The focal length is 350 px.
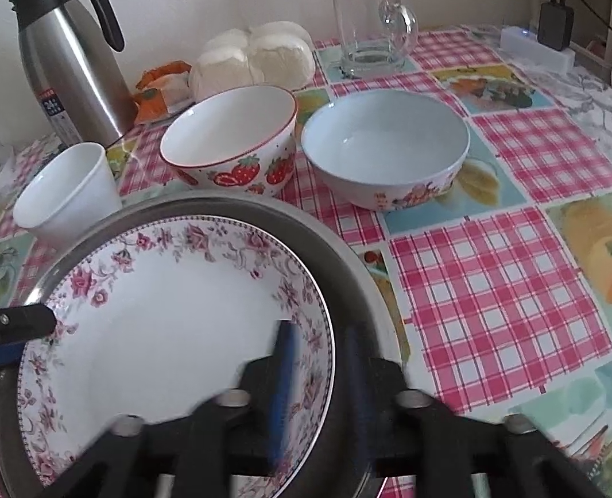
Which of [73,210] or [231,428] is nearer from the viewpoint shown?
[231,428]

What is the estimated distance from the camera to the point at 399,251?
0.221 metres

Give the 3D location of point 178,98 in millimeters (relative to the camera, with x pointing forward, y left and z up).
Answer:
(388, 159, 185)

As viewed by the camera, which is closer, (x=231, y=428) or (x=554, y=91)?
(x=231, y=428)

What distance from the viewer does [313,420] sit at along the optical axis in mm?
121

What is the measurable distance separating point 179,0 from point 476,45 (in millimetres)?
459

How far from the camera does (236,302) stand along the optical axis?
0.188m

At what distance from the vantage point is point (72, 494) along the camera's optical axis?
4.4 centimetres

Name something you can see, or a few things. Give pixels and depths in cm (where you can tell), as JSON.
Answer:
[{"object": "pale blue bowl", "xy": [387, 144], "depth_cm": 24.5}, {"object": "strawberry bowl", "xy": [232, 138], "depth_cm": 28.6}, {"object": "white square bowl", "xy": [65, 195]}, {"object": "steel thermos", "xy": [71, 63], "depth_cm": 31.6}, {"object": "round steel tray", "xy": [347, 259], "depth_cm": 16.2}, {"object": "floral-rimmed white plate", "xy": [174, 305], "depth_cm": 19.4}]

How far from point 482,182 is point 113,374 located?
0.283 m

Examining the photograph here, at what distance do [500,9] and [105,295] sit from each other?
28.62 inches

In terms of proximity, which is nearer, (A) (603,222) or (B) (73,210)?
(A) (603,222)

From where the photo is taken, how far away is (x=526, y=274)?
19.0cm

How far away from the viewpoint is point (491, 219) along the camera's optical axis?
0.726 ft

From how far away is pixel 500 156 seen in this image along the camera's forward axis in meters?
0.258

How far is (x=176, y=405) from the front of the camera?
15.9cm

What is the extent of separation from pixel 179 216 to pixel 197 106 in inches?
5.10

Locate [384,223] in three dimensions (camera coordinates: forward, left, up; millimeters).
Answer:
(238, -54, 17)
